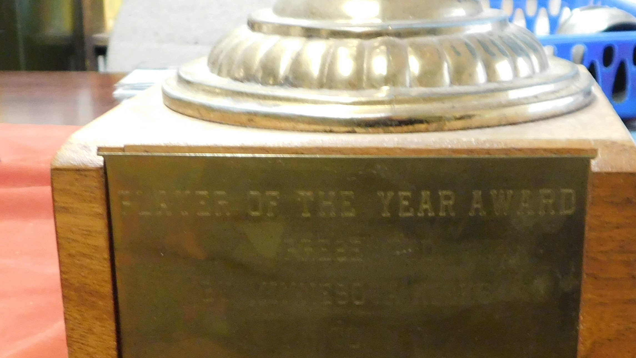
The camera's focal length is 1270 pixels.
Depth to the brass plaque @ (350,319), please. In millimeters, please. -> 373
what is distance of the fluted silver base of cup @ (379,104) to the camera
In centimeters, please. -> 36.7
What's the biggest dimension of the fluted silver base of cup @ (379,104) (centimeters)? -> 12.5
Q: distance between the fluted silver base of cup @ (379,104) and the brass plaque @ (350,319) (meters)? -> 0.063
